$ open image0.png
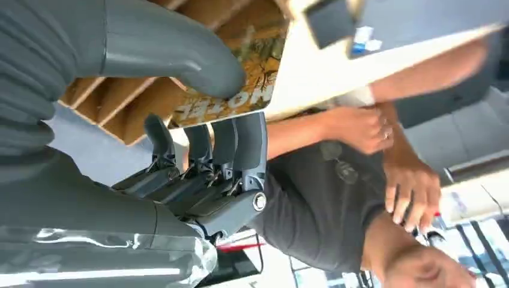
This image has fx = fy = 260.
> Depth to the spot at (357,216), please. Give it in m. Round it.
0.62
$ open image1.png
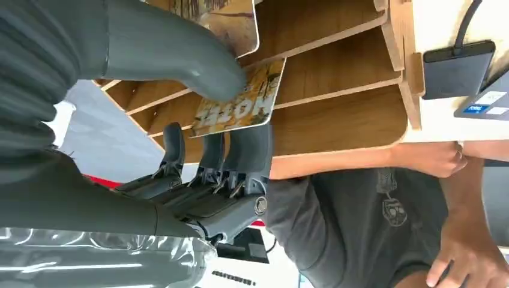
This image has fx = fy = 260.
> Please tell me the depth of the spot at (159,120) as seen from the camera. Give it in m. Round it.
0.29
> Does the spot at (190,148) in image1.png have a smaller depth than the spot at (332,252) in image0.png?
yes
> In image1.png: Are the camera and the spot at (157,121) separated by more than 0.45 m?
no
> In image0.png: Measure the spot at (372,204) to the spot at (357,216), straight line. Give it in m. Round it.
0.05
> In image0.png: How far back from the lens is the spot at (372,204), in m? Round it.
0.62
